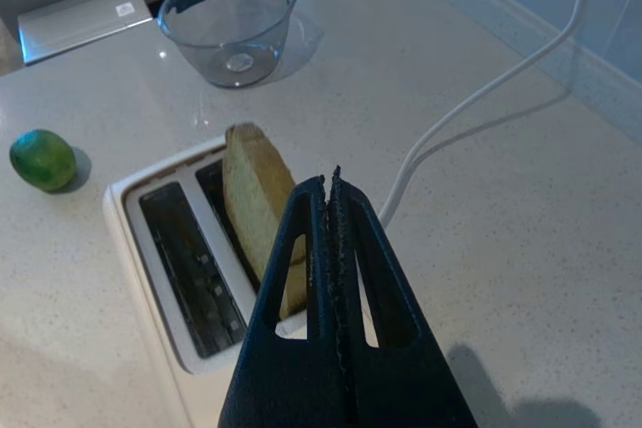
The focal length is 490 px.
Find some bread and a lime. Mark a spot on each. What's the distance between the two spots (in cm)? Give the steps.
Bread: pixel (257, 200), depth ≈ 25.1 cm
Lime: pixel (42, 158), depth ≈ 52.8 cm
Gap in the image plane ≈ 25.3 cm
Depth gap = 52.8 - 25.1 = 27.7 cm
Distance = √(gap in the image plane² + depth gap²) = √(25.3² + 27.7²) = 37.5 cm
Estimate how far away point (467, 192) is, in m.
0.49
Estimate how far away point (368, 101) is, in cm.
58.8
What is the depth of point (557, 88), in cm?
55.4
